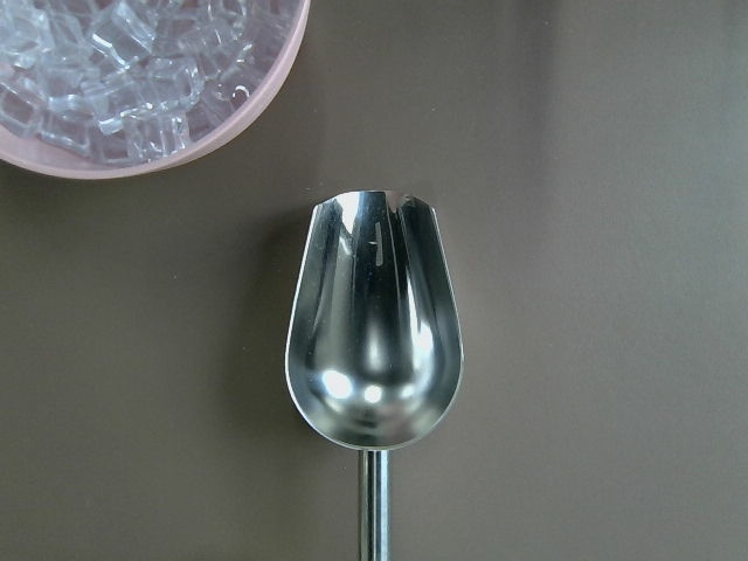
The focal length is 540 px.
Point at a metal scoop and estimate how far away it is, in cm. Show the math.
Position in the image: (375, 344)
Edge pixels: (286, 376), (459, 376)
Apparent size = 459 - 286 = 173 px
Physical size ≈ 9.5 cm
Distance from the camera = focal length · physical size / apparent size = 540 · 9.5 / 173 = 29.7 cm
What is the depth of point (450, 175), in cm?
32.8
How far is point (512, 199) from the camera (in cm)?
32.8
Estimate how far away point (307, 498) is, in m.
0.343
